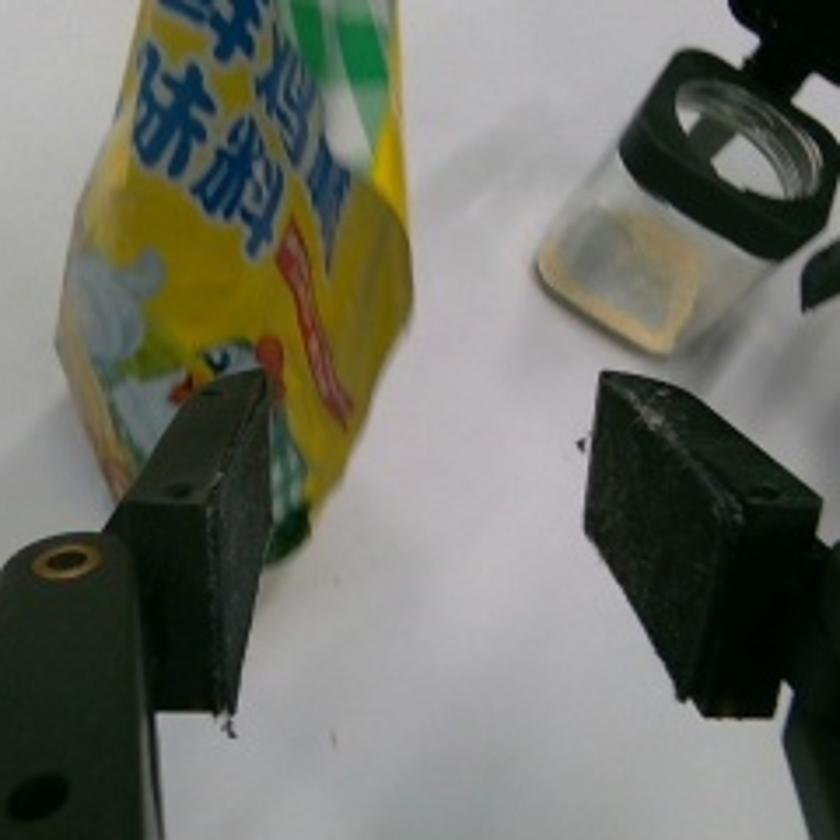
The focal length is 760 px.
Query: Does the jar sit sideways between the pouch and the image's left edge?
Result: no
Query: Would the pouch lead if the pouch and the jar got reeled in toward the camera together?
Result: yes
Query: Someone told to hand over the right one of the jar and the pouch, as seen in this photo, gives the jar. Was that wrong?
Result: no
